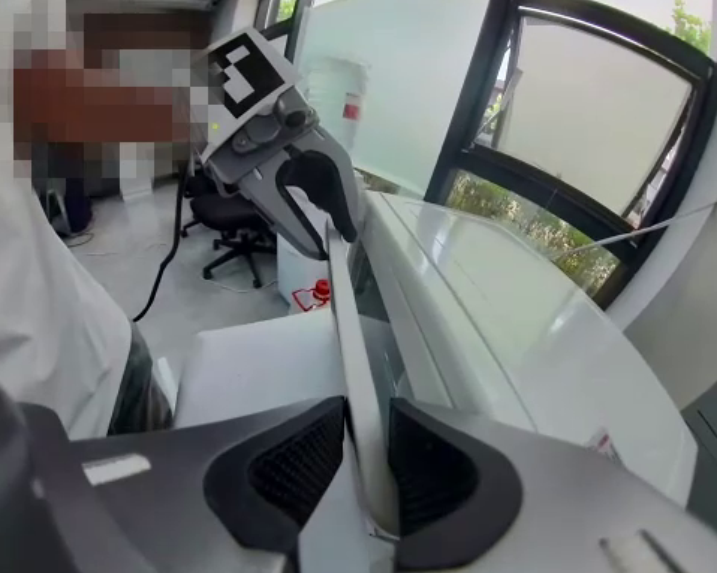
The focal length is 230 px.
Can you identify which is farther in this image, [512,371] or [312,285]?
[312,285]

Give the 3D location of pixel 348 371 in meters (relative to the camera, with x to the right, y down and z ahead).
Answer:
(-0.006, 0.045, 0.114)

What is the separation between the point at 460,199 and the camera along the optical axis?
108.7cm

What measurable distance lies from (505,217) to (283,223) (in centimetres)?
115.7

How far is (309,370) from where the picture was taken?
35.8cm

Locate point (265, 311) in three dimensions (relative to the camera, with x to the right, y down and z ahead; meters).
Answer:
(-0.561, 0.153, 1.317)

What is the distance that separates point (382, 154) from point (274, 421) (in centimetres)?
147.6

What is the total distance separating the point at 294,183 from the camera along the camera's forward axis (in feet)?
0.729

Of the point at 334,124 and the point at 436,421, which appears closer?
the point at 436,421

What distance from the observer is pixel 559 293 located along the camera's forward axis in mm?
161

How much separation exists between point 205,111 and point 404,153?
1.280 metres

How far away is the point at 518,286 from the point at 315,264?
102.5 centimetres

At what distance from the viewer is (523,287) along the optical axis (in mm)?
153

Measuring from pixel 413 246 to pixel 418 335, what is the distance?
6.7 centimetres

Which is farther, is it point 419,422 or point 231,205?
point 231,205

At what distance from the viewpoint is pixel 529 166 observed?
0.730 meters

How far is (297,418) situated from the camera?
7.7 cm

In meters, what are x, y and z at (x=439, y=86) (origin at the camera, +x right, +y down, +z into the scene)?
(0.395, -0.996, 0.872)

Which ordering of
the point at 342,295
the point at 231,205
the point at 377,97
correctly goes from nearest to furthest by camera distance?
1. the point at 342,295
2. the point at 377,97
3. the point at 231,205

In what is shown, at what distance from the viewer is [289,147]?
17.9cm

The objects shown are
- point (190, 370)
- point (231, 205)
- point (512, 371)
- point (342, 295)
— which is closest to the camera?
point (512, 371)

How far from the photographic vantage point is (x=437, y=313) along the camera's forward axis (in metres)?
0.123

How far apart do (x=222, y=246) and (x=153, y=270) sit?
1.903ft
